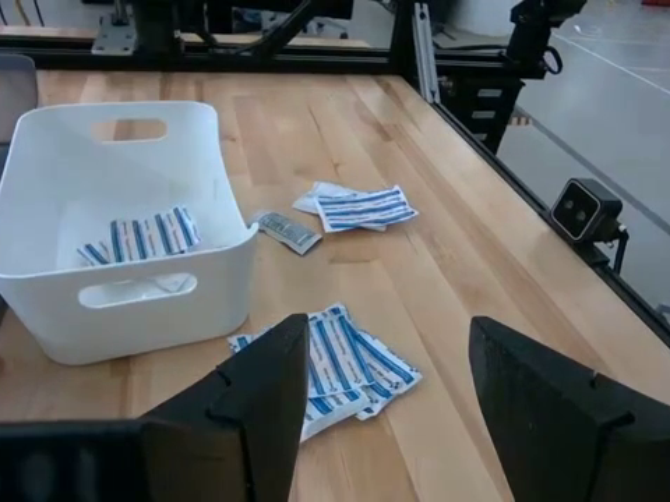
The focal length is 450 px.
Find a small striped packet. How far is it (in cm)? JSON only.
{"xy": [380, 208], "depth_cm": 42.3}
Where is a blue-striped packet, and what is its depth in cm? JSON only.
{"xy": [330, 409], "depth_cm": 25.9}
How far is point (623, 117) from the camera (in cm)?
305.8
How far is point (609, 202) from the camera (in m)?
0.388
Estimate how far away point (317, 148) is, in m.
0.510
